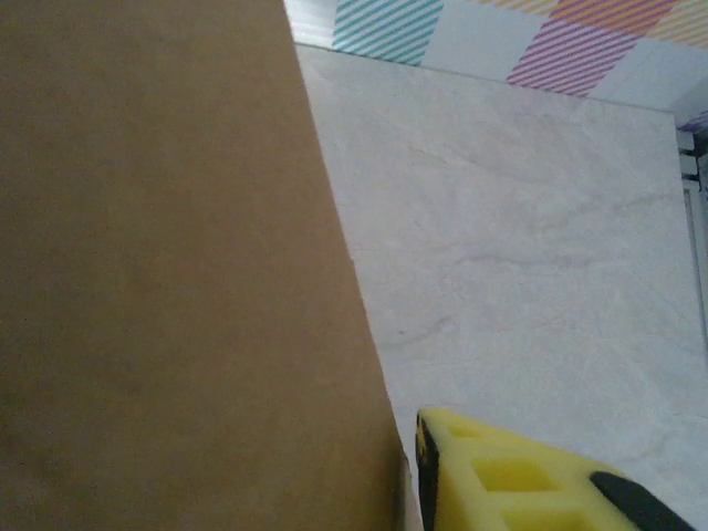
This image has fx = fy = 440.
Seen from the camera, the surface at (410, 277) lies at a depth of 36.6 cm.
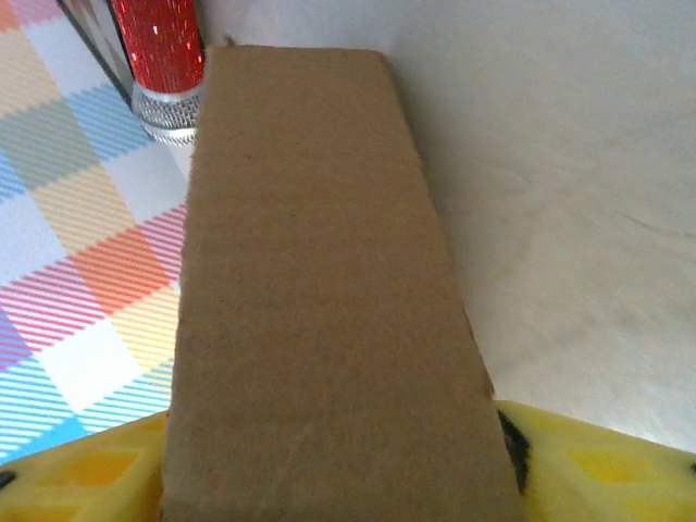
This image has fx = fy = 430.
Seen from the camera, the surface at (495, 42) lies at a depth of 10.0 cm.
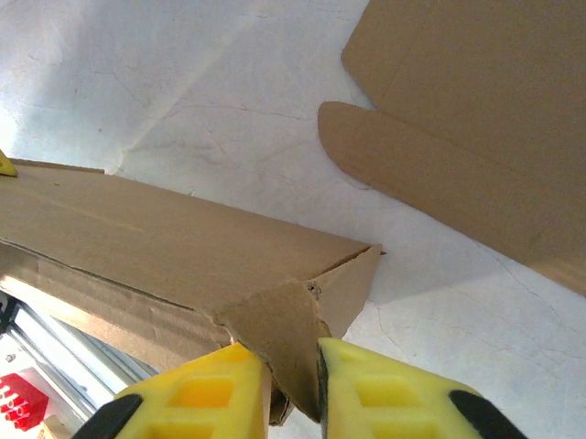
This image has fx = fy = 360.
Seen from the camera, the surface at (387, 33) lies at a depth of 26.5 cm.
